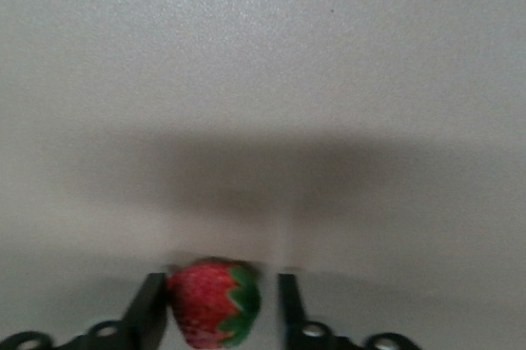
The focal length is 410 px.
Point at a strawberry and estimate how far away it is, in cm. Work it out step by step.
Position in the image: (214, 295)
Edges: (205, 259), (227, 347)
Apparent size = sqrt((227 - 205)**2 + (347 - 259)**2) = 91 px
True size ~ 3.3 cm
Distance from the camera = focal length * true size / apparent size = 410 * 3.3 / 91 = 14.9 cm
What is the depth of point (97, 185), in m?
0.16
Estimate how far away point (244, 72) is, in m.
0.15
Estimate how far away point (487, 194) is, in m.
0.15
